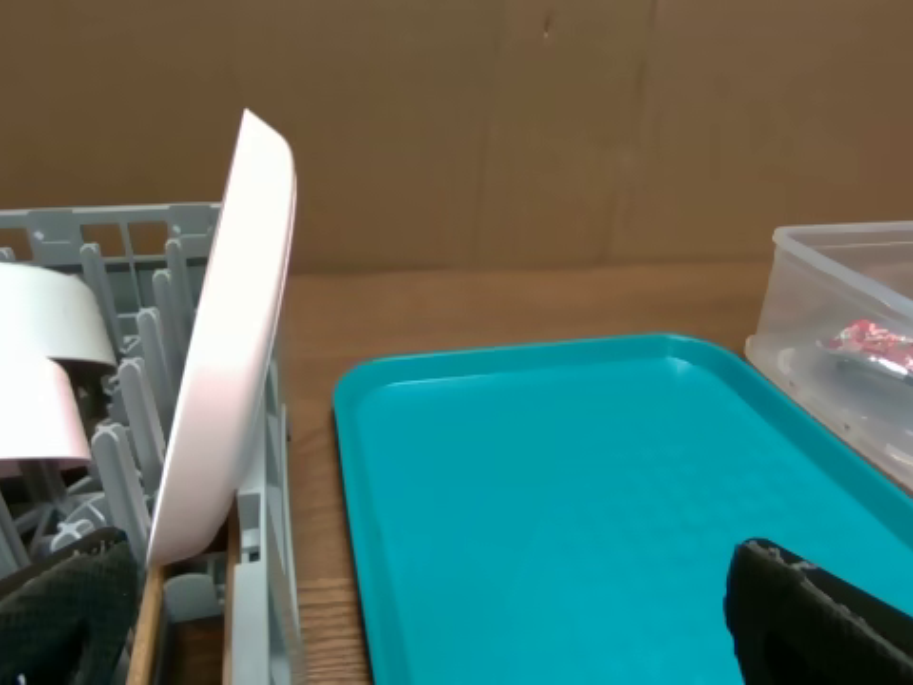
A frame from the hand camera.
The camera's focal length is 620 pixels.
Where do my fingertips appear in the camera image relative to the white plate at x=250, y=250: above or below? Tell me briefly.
The fingertips appear below the white plate at x=250, y=250 in the camera image.
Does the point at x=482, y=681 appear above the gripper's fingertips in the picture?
No.
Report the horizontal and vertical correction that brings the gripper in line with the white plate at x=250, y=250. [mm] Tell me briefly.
Jog 54 mm to the left and 17 mm up.
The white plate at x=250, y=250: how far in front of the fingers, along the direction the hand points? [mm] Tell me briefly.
Around 104 mm to go.
